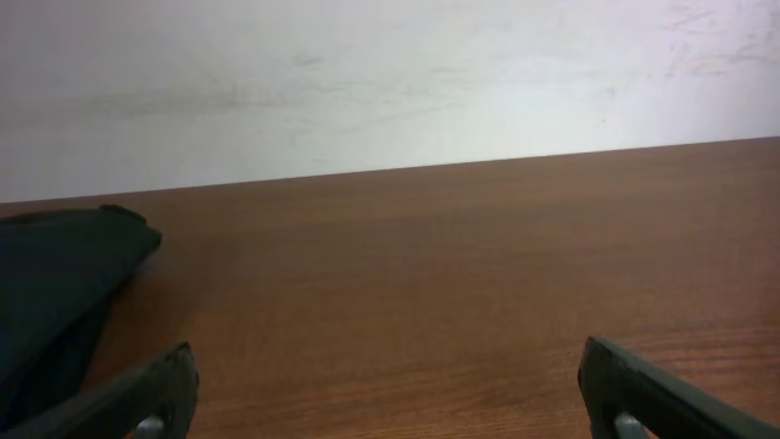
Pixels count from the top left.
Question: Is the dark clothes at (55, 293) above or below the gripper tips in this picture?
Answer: above

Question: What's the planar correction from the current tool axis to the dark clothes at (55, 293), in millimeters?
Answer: left 223 mm; down 86 mm

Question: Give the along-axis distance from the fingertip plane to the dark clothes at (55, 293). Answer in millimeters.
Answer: approximately 141 mm

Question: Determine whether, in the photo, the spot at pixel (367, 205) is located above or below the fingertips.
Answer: above

